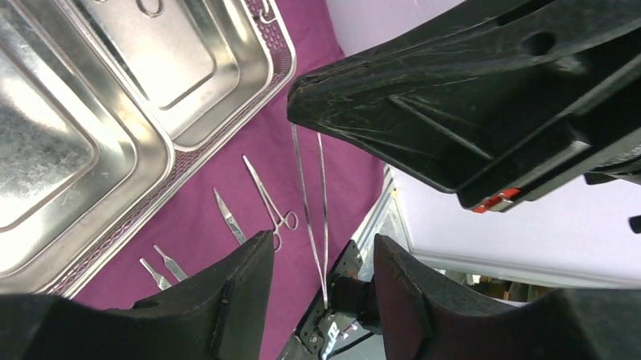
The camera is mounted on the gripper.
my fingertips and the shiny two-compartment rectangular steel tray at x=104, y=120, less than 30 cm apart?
yes
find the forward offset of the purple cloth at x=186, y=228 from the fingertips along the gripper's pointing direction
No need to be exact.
12 cm
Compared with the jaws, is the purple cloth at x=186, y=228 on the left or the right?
left
